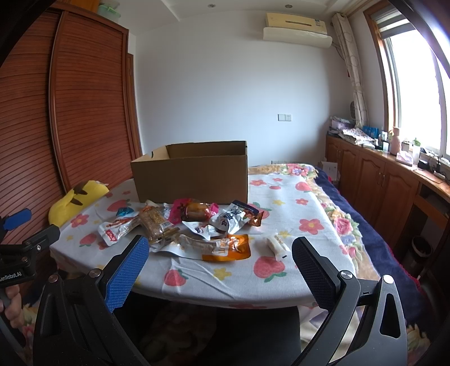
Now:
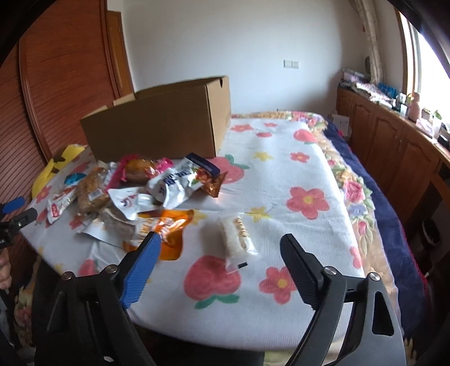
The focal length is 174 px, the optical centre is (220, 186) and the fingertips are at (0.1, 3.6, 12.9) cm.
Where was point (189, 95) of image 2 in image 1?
[232, 161]
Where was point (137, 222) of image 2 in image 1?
[215, 241]
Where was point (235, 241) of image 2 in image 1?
[278, 246]
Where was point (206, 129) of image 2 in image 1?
[244, 184]
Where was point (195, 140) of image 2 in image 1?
[234, 191]
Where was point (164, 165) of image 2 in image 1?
[213, 208]
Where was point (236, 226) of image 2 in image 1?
[276, 239]
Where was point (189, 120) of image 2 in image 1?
[232, 177]
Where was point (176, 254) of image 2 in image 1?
[247, 255]
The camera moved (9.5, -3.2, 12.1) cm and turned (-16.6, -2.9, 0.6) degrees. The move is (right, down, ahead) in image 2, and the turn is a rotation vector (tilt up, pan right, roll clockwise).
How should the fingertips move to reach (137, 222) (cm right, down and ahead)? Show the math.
Match in image 1: (215, 241)
Lens distortion: too large to triangulate
Depth by eye ≈ 16.7 cm
Right of the camera ≈ -8.7 cm
Down from the camera ≈ 3.8 cm
Offset = (right, down, depth) - fingertips = (-8.7, 3.8, 16.7) - (0.1, 3.6, 12.9) = (-8.8, 0.2, 3.8) cm
Between the fingers? no
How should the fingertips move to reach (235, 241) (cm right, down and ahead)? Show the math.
Match in image 1: (278, 246)
Lens distortion: too large to triangulate
Depth by eye ≈ 14.9 cm
Right of the camera ≈ 1.3 cm
Down from the camera ≈ 4.9 cm
Offset = (right, down, depth) - fingertips = (1.3, 4.9, 14.9) - (0.1, 3.6, 12.9) = (1.2, 1.3, 2.0) cm
Between the fingers? no
